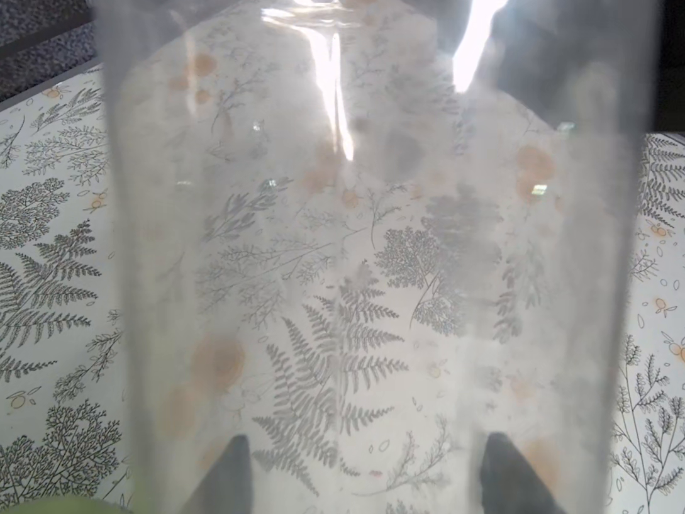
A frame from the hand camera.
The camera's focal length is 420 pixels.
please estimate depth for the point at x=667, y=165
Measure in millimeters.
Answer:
Roughly 437 millimeters from the viewpoint.
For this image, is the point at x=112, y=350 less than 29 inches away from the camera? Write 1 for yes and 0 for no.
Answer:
1
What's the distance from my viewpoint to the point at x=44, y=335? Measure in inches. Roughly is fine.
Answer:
It's about 12 inches away.
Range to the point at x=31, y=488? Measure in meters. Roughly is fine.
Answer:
0.27 meters, roughly.
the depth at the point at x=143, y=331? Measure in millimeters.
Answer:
290 millimeters from the camera.
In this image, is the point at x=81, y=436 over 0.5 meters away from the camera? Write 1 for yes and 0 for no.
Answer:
0
